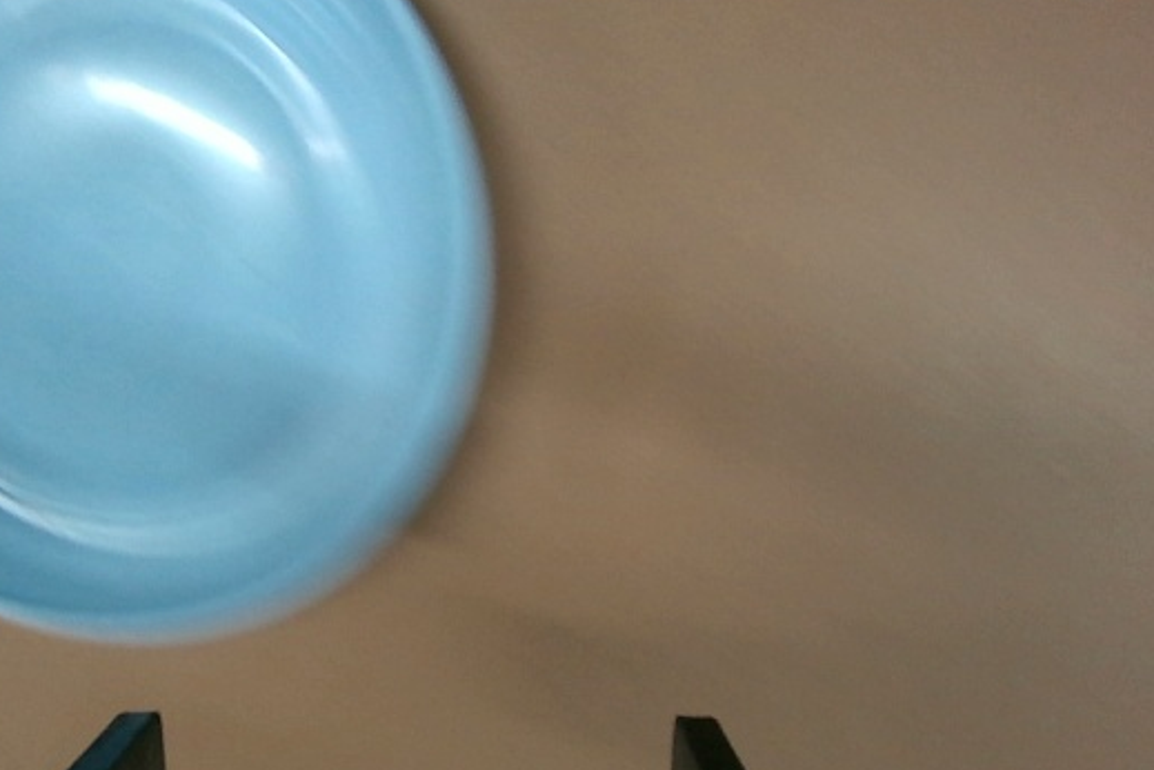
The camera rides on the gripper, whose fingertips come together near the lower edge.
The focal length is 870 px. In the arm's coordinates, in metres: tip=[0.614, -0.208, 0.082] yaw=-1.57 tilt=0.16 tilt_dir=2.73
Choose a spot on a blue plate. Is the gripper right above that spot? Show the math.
Blue plate: pixel (121, 212)
Where the gripper would land: (455, 584)
Offset right in the picture: about -0.084 m
Offset up in the picture: about 0.106 m
Picture right, in the arm's axes = (cos(yaw), sin(yaw)) = (cos(-1.57), sin(-1.57)) = (0.001, -1.000)
Picture up, in the arm's axes = (-sin(yaw), cos(yaw)) = (1.000, 0.001)
Move = offset right * picture right + offset up * picture up = -0.084 * (0.001, -1.000) + 0.106 * (1.000, 0.001) = (0.106, 0.084) m
New position = tip + move = (0.614, -0.208) + (0.106, 0.084) = (0.720, -0.124) m
Distance to move = sqrt(0.106^2 + 0.084^2) = 0.135 m
Lined up (within 0.02 m)? 0.135 >= 0.02, so no
